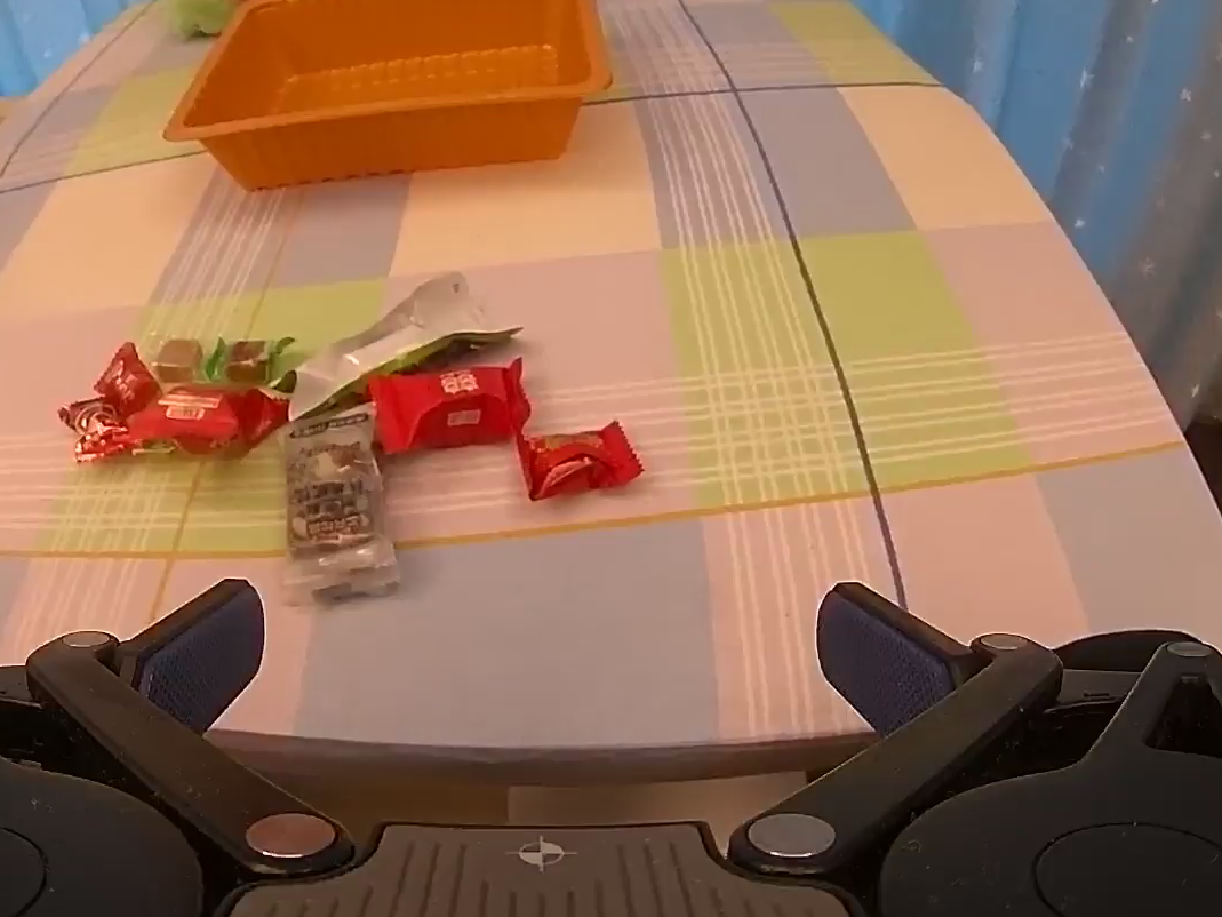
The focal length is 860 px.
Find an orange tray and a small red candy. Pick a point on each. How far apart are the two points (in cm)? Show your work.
Orange tray: at (474, 65), depth ≈ 61.9 cm
Small red candy: at (469, 405), depth ≈ 35.0 cm
Offset across the image ≈ 25.1 cm
Depth offset = 61.9 − 35.0 = 26.9 cm
Distance = √(offset across the image² + depth offset²) = √(25.1² + 26.9²) = 36.8 cm
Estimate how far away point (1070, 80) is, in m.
0.912
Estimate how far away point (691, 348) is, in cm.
39.6
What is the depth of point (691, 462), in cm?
34.8
